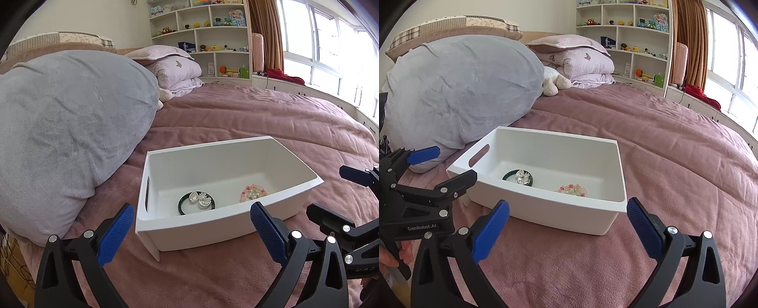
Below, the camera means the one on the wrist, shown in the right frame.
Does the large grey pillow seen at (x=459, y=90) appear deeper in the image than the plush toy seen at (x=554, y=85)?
no

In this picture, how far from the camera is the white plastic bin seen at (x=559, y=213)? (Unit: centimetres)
19.0 centimetres

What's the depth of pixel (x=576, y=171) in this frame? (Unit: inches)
13.6 inches

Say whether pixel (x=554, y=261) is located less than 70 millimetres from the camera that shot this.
no

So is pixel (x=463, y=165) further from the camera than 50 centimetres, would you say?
no

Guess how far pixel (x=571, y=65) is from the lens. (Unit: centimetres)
79.8 centimetres

